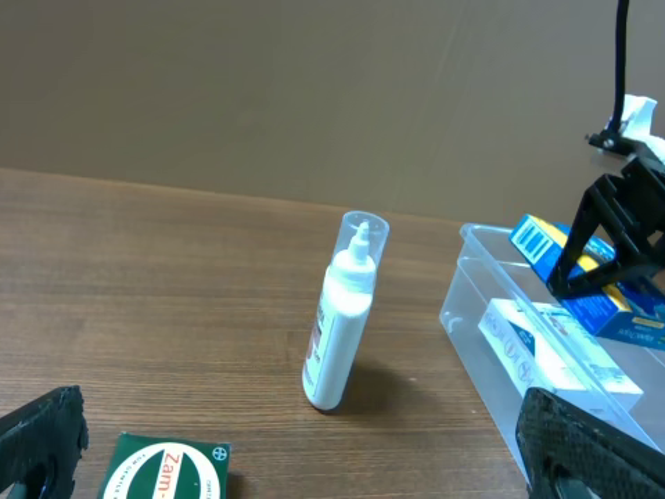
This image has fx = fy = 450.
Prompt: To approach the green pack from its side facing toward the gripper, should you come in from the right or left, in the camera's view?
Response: Right

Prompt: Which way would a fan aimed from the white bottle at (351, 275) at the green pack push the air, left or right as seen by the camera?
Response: Left

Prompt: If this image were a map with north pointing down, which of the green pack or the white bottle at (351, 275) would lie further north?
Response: The green pack

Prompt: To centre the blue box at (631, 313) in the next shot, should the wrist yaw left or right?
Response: Right

